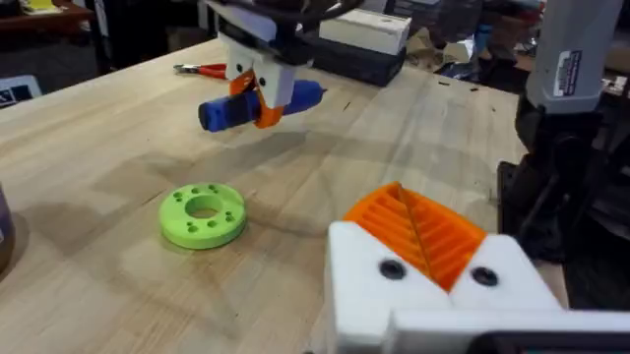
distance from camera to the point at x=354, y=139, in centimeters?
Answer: Looks like 58.4 centimeters.
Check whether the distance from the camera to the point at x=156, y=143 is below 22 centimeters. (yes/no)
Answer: No.
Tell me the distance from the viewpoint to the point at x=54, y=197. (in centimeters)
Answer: 39.5 centimeters.
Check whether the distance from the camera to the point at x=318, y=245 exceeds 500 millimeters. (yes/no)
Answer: No.
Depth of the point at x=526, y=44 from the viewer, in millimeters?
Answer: Estimated at 1641 millimeters.
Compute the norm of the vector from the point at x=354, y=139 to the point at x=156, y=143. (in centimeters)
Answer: Somewhere around 30.1 centimeters.
